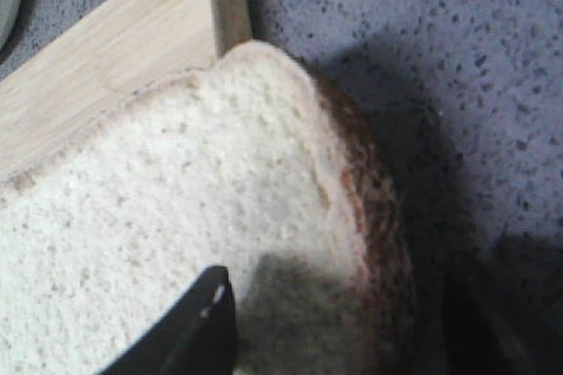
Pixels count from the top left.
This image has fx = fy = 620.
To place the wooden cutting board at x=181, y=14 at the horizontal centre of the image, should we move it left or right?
Right.
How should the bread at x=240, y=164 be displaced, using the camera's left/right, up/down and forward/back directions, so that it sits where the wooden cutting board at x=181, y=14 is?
Left: 1.1 inches, up: 1.7 inches and forward: 2.3 inches.
